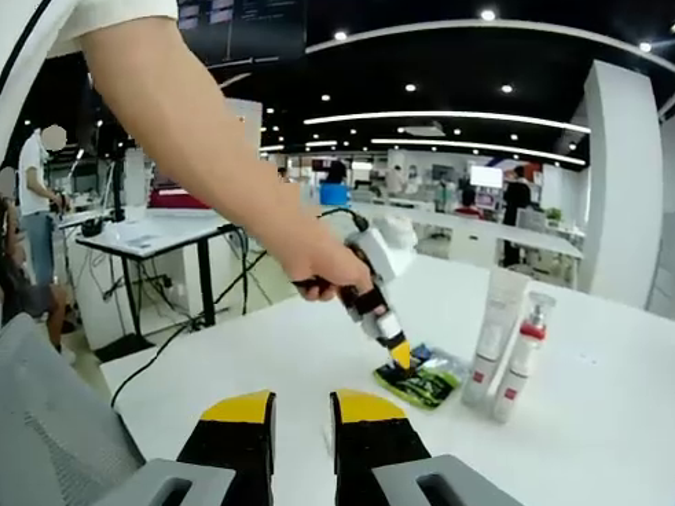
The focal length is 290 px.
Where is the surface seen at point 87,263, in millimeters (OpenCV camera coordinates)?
(-1461, 43, 1246)

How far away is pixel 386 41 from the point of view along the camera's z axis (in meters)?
2.723

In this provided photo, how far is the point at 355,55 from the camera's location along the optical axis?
314.1 centimetres

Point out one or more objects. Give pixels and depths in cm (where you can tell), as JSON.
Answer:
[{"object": "tube", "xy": [499, 312], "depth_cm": 32.4}, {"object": "grey mesh chair", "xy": [39, 422]}, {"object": "sachet", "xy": [421, 384], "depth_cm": 38.7}]

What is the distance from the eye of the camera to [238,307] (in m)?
2.307

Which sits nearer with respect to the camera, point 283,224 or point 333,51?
point 283,224

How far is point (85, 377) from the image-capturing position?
1.130 meters

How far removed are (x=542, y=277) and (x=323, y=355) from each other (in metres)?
4.152

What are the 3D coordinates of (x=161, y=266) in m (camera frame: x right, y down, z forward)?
(-1.366, 0.092, 1.976)

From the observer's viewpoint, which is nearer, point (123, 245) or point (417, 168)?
point (123, 245)

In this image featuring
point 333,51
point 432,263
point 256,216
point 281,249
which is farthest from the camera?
point 333,51

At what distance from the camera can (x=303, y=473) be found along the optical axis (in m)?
0.233

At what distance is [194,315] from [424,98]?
463.3cm

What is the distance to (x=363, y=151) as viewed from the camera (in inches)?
206.40

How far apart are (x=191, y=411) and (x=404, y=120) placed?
5.905m

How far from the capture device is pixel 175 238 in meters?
0.467

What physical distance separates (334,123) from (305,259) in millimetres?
5521

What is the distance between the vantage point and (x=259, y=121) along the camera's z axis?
460.7cm
